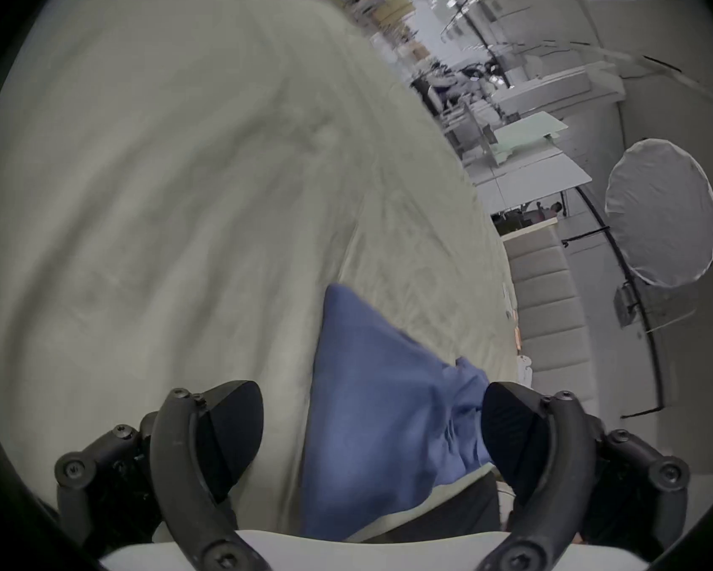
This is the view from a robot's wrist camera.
**The surface at column 277, row 385 is how far from the camera?**
Somewhere near 11.4 centimeters.

**Estimate the camera's range to the surface at column 311, row 86.**
Approximately 20.1 centimeters.

**which one is more distant the surface at column 422, row 214 or the surface at column 334, row 205**
The surface at column 422, row 214, I'd say.

